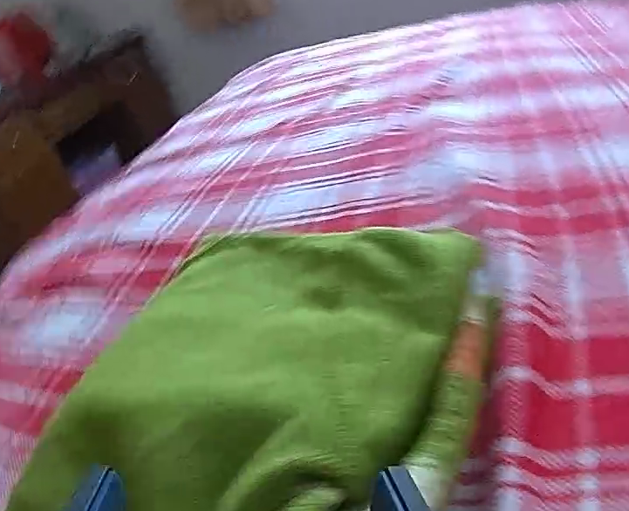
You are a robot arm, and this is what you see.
> Depth estimate for the spot at column 622, row 99, please.
A) 0.50 metres
B) 0.99 metres
A) 0.50 metres
> Depth estimate for the spot at column 621, row 17, please.
A) 0.88 metres
B) 1.90 metres
C) 1.29 metres
D) 0.60 metres
A) 0.88 metres
> Depth estimate for the spot at column 157, row 324, please.
A) 0.51 metres
B) 0.29 metres
B) 0.29 metres
> Depth estimate for the spot at column 263, row 263, please.
A) 0.74 metres
B) 0.34 metres
C) 1.63 metres
D) 0.15 metres
B) 0.34 metres
